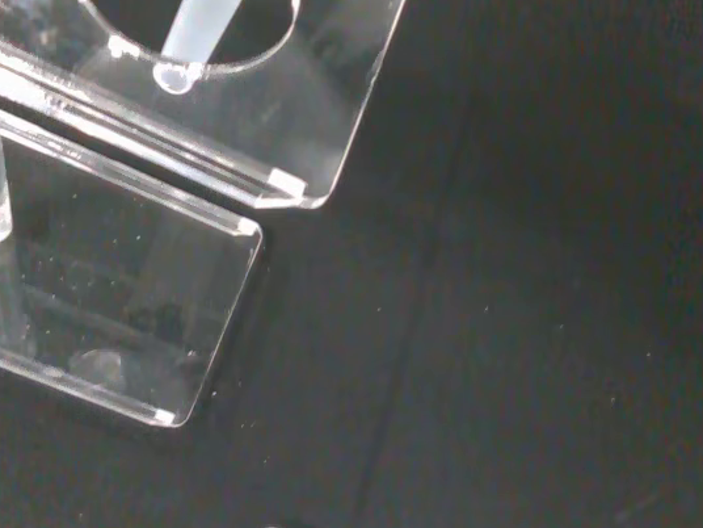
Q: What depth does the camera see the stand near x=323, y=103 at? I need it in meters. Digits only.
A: 0.163
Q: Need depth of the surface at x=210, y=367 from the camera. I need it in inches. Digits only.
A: 12.8
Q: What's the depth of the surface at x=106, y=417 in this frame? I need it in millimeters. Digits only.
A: 305
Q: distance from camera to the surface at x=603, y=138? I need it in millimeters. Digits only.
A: 442
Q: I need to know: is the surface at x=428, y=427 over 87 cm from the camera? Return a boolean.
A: False
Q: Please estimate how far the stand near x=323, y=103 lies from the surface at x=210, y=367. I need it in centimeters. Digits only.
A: 18.5
